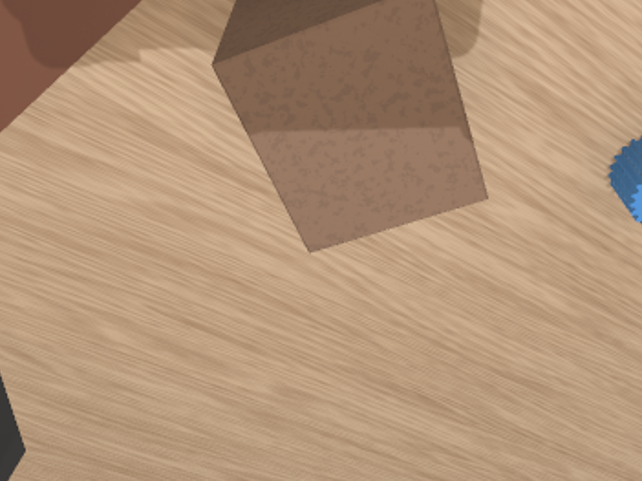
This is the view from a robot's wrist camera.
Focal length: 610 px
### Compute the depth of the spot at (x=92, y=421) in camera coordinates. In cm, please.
About 35.3cm.

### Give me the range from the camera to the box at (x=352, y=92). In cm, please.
About 15.5cm.

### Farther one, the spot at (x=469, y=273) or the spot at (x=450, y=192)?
The spot at (x=469, y=273).

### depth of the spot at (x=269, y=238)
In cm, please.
About 27.1cm.

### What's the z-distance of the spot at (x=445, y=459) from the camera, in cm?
About 37.9cm.

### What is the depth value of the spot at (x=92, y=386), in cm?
About 33.4cm.

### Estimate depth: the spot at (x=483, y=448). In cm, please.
About 37.2cm.

